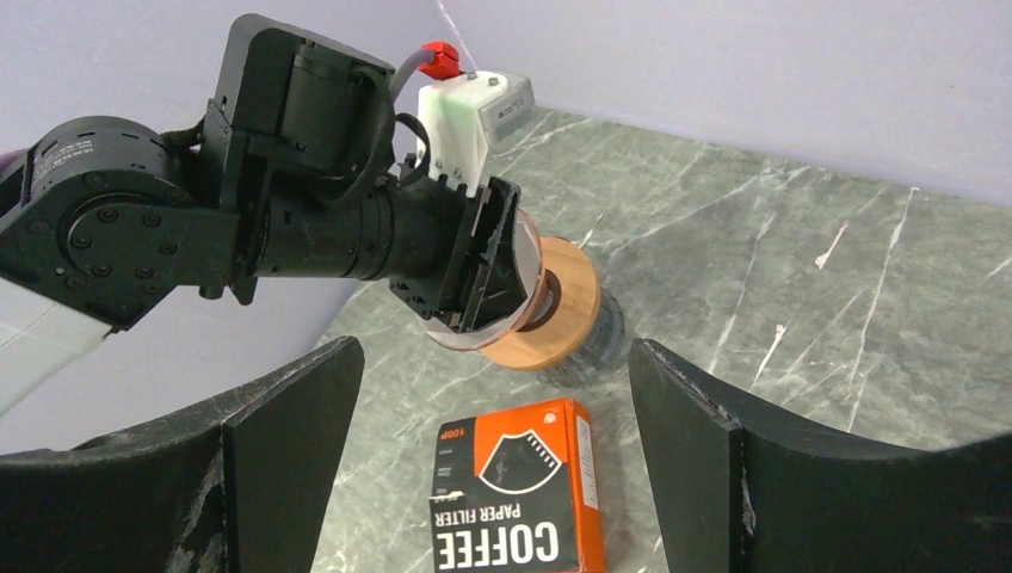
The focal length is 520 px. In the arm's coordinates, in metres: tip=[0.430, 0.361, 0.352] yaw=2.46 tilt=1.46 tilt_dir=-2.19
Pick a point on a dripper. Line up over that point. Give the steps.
Dripper: at (561, 310)
Where the gripper would land: (717, 517)
Offset right in the picture ~ -0.072 m
Offset up in the picture ~ 0.145 m
Picture right, in the arm's axes = (cos(yaw), sin(yaw)) = (cos(2.46), sin(2.46)) = (-0.777, 0.630)
Picture up, in the arm's axes = (-sin(yaw), cos(yaw)) = (-0.630, -0.777)
Move = offset right * picture right + offset up * picture up = -0.072 * (-0.777, 0.630) + 0.145 * (-0.630, -0.777) = (-0.035, -0.158) m
New position = tip + move = (0.430, 0.361) + (-0.035, -0.158) = (0.395, 0.203) m
Distance to move = sqrt((-0.035)**2 + (-0.158)**2) = 0.162 m
Lined up to begin with (within 0.02 m)? 0.162 >= 0.02, so no
